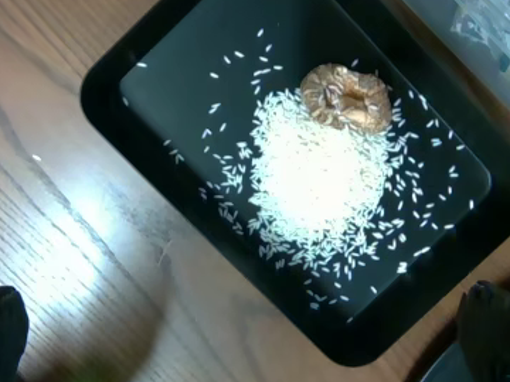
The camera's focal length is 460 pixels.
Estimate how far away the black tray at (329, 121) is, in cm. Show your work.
Real span ≈ 19.6 cm
Opposite edges: (210, 239), (412, 41)
Span in the image = √((412 − 210)² + (239 − 41)²) = 283 px
Depth = focal length × real span / span in the image = 460 × 19.6 / 283 = 31.9 cm
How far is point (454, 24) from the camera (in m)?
0.306
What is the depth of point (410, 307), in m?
0.331
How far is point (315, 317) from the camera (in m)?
0.344
